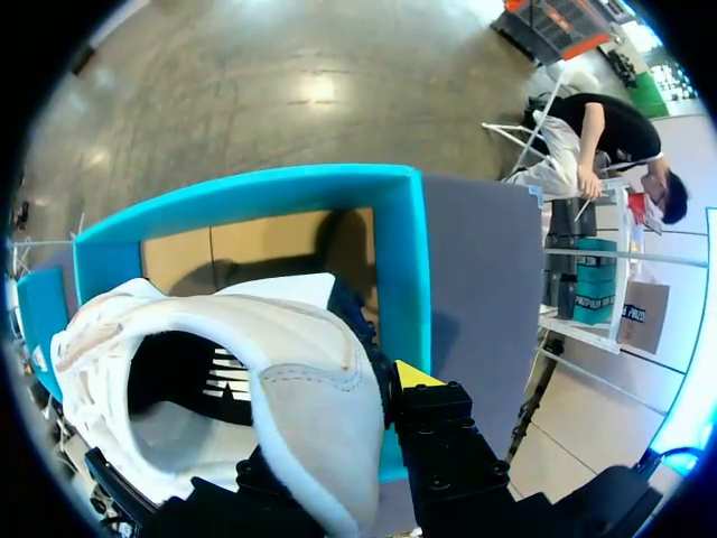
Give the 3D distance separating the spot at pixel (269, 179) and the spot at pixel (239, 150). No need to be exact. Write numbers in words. one hundred seven centimetres
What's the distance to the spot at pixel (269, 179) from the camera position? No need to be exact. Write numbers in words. fourteen centimetres
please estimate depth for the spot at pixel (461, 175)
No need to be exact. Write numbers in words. one hundred thirteen centimetres
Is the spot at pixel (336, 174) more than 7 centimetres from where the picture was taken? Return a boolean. true
